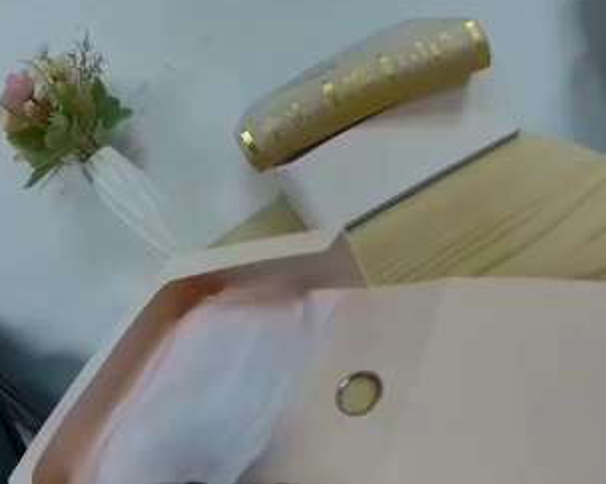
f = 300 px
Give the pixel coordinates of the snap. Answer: (357, 397)
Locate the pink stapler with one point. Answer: not found
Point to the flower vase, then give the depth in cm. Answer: (82, 130), 31 cm
